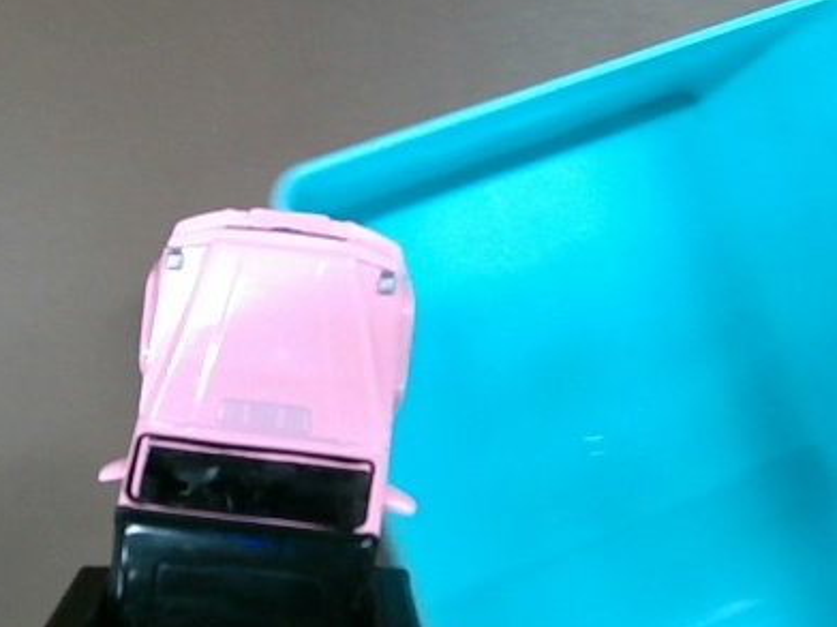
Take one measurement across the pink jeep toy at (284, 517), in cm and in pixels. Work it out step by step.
True size ≈ 4.6 cm
Opposite edges: (115, 514), (381, 519)
Apparent size = sqrt((381 - 115)^2 + (519 - 514)^2) = 266 px
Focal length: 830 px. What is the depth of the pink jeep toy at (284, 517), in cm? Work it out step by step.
Depth = focal length * true size / apparent size = 830 * 4.6 / 266 = 14.4 cm
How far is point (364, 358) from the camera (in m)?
0.153
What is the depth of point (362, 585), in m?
0.144
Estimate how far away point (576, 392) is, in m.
0.373
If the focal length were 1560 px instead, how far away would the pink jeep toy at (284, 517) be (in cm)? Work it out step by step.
Depth = focal length * true size / apparent size = 1560 * 4.6 / 266 = 27.0 cm
